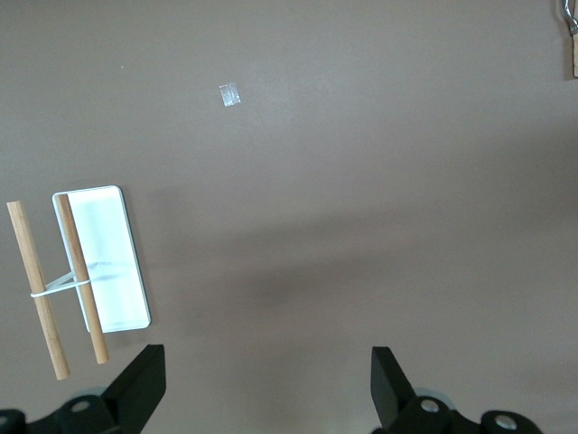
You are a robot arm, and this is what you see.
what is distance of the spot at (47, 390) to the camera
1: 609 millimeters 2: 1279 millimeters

1

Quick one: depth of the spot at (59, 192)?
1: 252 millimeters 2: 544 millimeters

2

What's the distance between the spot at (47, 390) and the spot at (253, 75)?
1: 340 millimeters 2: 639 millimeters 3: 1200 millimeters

2

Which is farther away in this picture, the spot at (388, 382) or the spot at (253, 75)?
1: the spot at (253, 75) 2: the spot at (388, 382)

1

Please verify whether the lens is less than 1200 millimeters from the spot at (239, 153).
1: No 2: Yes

2

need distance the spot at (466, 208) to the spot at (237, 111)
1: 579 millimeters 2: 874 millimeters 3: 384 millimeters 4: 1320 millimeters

3

